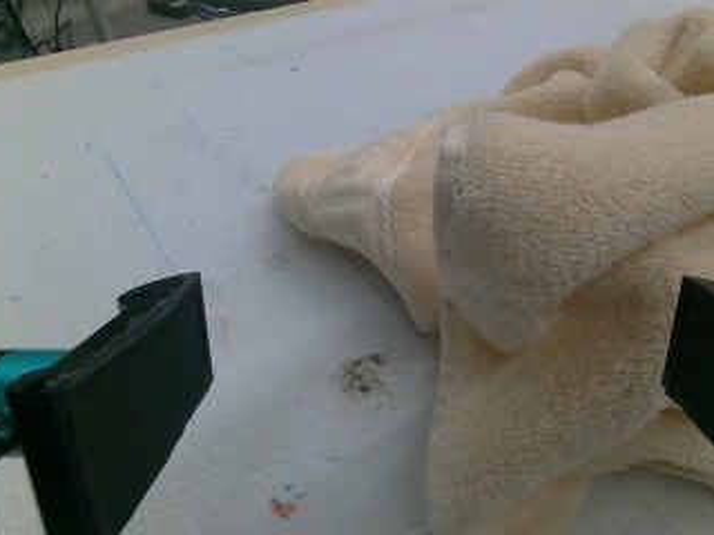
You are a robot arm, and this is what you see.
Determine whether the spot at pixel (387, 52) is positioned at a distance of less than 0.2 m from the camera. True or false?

False.

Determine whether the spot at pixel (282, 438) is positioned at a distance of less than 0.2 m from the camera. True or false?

True.

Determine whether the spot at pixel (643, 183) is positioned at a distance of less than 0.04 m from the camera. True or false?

False.

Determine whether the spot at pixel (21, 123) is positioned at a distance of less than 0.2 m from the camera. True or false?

False.

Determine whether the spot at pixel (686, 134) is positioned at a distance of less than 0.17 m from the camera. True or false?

True.

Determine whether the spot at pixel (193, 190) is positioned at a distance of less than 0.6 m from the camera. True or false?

True.

